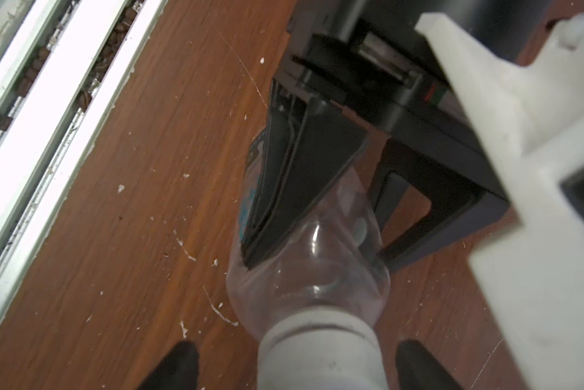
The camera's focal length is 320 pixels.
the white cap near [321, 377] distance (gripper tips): 0.4 inches
